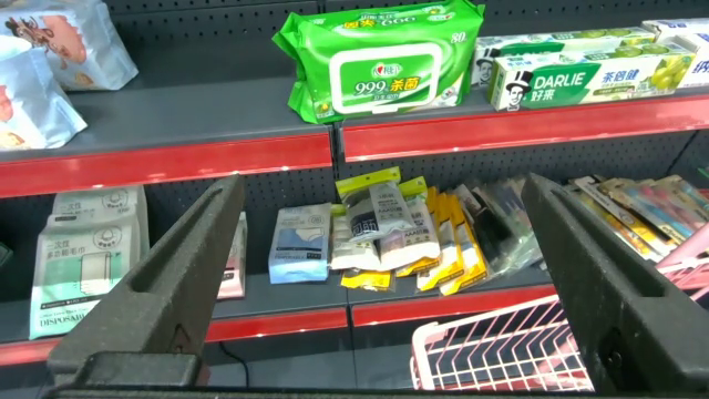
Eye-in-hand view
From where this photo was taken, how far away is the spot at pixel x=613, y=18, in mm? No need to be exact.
~671 mm
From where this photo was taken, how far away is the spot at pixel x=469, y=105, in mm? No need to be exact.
~441 mm
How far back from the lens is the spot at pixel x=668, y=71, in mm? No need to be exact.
~429 mm
